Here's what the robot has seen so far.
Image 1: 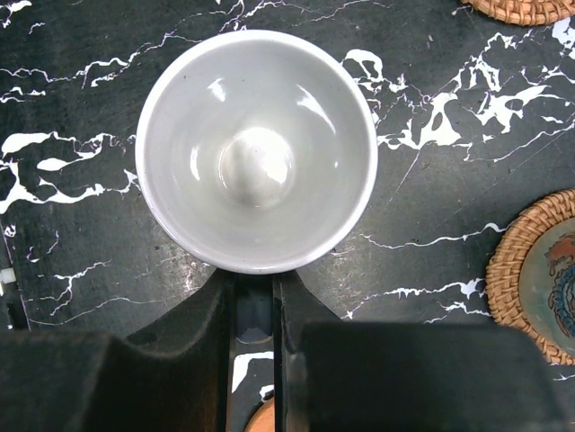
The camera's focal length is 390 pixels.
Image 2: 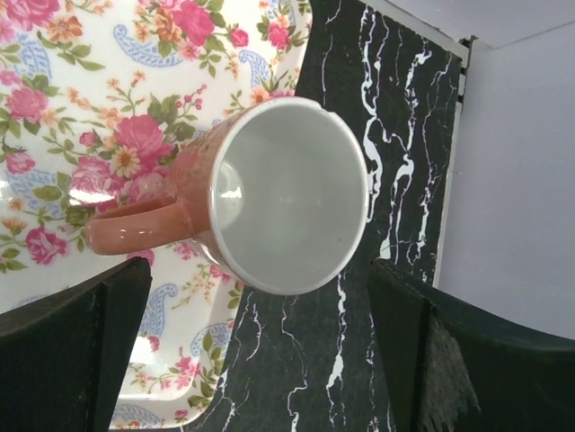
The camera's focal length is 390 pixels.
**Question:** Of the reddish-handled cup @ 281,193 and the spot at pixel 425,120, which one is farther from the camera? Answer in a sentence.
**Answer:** For the spot at pixel 425,120 versus the reddish-handled cup @ 281,193, the deeper object is the spot at pixel 425,120.

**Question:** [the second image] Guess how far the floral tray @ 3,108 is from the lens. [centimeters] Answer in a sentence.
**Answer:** The floral tray @ 3,108 appears at a camera distance of 18.7 cm.

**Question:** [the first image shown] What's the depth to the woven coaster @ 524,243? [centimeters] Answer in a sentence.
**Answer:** From where the picture was taken, the woven coaster @ 524,243 is about 21.3 cm away.

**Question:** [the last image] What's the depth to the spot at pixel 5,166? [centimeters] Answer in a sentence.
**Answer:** The image puts the spot at pixel 5,166 at a depth of 18.9 cm.

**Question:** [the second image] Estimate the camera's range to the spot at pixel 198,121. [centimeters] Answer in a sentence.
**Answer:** The spot at pixel 198,121 sits 24.1 cm from the camera.

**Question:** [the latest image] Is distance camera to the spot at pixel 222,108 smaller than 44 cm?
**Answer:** Yes

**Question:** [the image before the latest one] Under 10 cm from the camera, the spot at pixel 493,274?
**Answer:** No

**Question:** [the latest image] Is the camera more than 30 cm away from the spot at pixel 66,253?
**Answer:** No

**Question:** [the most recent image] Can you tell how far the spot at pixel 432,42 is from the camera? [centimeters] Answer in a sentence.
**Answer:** The spot at pixel 432,42 appears at a camera distance of 36.3 cm.

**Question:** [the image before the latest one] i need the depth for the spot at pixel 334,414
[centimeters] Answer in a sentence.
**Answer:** The depth of the spot at pixel 334,414 is 3.0 cm.

